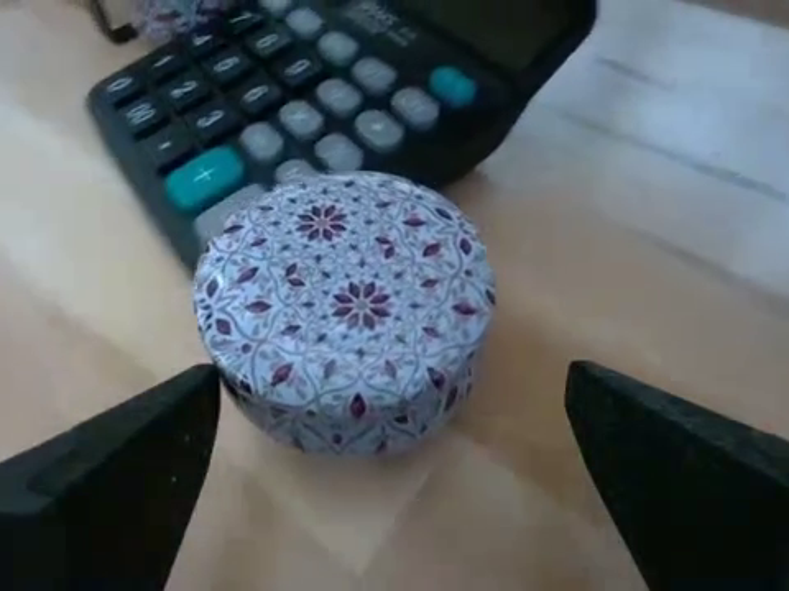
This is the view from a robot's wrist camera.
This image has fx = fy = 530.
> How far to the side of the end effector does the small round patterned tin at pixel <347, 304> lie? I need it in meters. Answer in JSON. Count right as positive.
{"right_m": -0.011}
